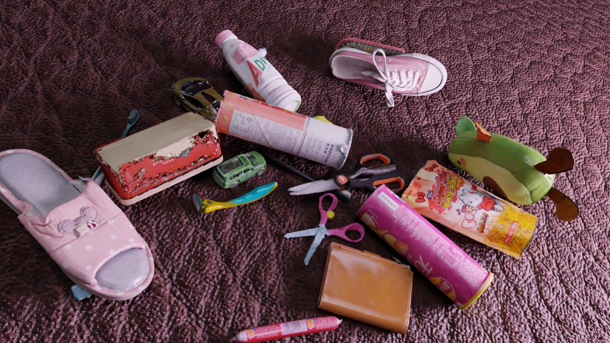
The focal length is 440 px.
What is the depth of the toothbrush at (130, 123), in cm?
68.3
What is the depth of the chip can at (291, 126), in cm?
70.9
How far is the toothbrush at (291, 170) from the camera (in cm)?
74.0
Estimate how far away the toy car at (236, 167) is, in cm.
70.9
